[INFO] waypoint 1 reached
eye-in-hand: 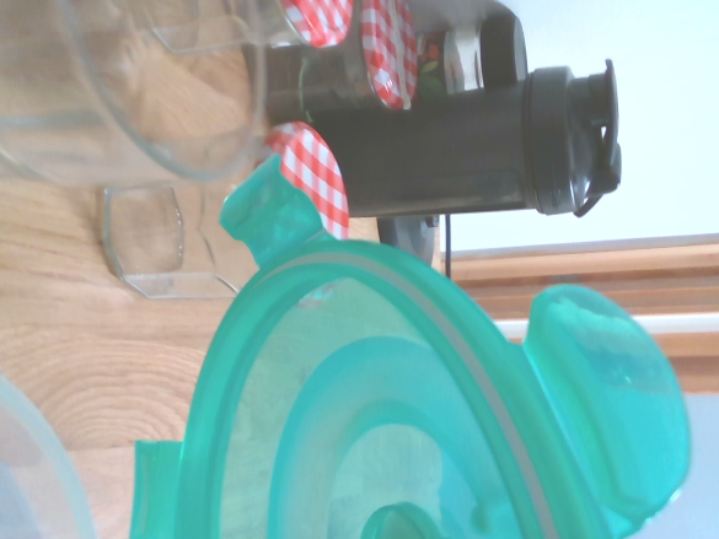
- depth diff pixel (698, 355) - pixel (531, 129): 50.0in.
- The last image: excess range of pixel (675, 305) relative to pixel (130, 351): 50.3in.
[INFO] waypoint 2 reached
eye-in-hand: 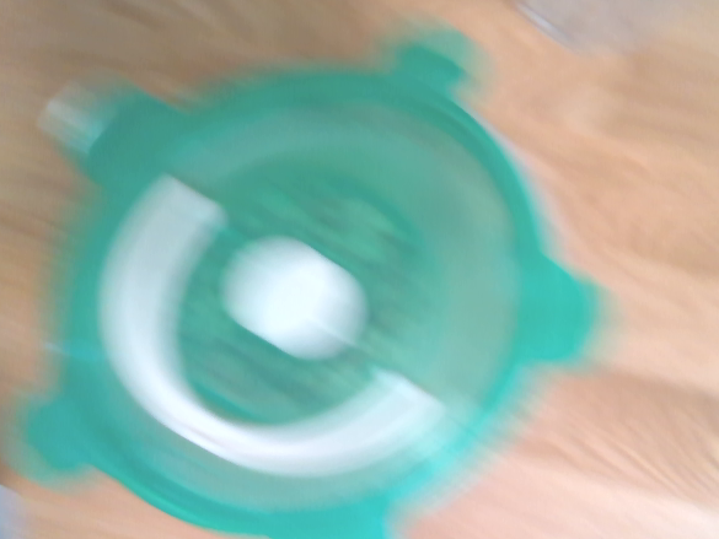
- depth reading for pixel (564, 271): 12.6in.
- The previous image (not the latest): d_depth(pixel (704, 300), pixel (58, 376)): 51.2in.
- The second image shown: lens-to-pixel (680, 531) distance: 12.7in.
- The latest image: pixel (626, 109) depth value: 12.7in.
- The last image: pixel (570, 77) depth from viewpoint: 12.7in.
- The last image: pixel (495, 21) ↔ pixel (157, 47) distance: 5.8in.
